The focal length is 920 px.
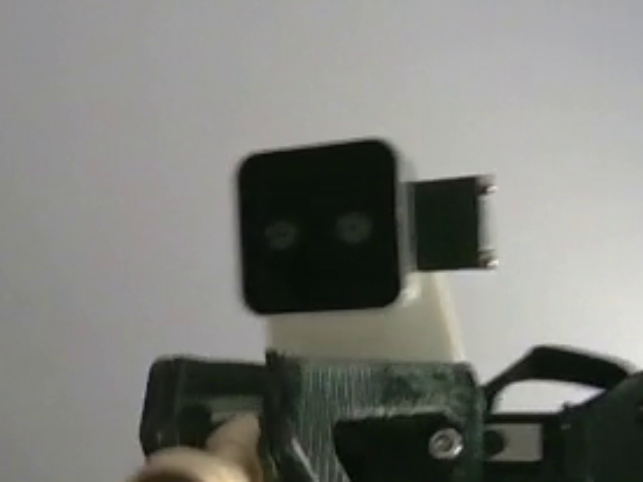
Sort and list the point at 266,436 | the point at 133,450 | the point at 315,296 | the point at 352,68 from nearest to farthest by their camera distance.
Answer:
the point at 266,436 → the point at 315,296 → the point at 133,450 → the point at 352,68

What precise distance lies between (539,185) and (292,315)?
1.853ft

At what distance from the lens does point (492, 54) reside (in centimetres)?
77.0

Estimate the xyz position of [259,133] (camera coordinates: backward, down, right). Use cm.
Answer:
(-74.5, -8.3, -5.1)

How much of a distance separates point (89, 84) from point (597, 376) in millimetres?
510

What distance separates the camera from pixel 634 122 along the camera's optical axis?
30.68 inches

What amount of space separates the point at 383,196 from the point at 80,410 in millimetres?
541

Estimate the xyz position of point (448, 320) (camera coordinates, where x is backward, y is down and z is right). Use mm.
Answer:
(-235, 20, 31)

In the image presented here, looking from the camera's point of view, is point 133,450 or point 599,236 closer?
point 133,450

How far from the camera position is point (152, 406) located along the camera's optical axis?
0.445ft

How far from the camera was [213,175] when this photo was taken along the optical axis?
0.738m

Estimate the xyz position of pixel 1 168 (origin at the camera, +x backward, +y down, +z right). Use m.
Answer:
(-0.720, -0.060, -0.257)

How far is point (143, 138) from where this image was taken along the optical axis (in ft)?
2.410

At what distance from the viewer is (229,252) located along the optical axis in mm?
734

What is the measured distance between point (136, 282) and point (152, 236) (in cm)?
3.9

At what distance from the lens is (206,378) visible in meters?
0.148

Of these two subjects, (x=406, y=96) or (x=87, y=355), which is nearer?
(x=87, y=355)

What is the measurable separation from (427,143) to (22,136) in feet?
1.055

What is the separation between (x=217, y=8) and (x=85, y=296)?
25.1 cm

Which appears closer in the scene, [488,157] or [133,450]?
[133,450]

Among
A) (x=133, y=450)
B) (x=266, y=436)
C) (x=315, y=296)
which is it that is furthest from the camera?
(x=133, y=450)

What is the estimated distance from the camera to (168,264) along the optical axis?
728 millimetres

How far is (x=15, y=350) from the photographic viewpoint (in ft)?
2.322
